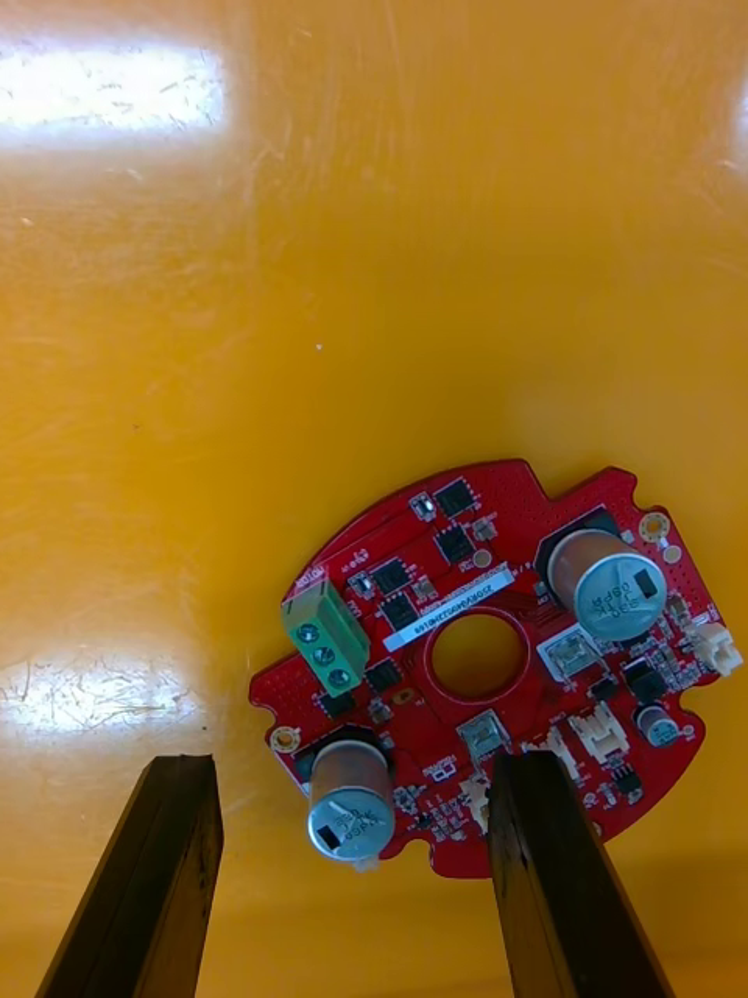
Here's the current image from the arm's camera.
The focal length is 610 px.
Question: What are the coordinates, in cm, of the silver capacitor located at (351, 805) in a camera-centered frame with axes x right, y down, z forward?
Answer: (-0.1, 5.7, 10.7)

